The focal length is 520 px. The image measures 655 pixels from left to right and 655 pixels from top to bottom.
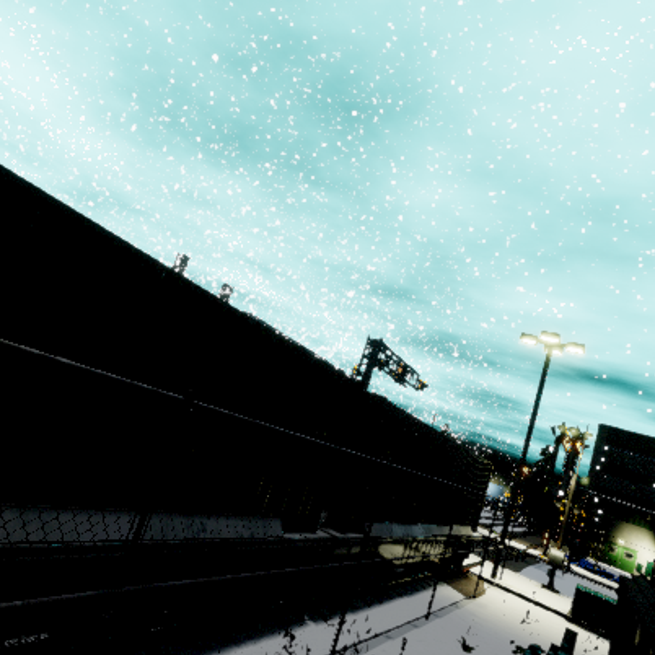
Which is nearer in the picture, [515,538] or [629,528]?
[515,538]

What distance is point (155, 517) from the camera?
214 inches

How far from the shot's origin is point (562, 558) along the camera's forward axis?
77.7 ft

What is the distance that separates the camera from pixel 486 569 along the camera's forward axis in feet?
75.7

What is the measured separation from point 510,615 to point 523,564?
1761cm

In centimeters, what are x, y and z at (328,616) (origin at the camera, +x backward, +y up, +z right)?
(-966, -525, -5)

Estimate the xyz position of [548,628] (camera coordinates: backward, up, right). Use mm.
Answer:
(-16829, -9114, 6557)

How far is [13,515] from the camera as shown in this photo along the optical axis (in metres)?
4.00

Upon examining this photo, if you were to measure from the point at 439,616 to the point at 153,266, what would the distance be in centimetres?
1217

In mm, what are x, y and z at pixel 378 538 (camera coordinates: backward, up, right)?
(-10967, -4326, 978)

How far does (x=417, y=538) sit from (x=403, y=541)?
1131 mm

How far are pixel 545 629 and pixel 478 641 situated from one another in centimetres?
523

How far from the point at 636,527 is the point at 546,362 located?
165ft

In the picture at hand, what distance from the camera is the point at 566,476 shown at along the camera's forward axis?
40.6 meters

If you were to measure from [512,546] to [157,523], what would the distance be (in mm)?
39351

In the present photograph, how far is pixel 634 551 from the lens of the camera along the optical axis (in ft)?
200

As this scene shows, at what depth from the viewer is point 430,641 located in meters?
11.2

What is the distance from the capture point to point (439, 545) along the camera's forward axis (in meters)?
15.8

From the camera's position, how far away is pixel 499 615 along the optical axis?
16.1m
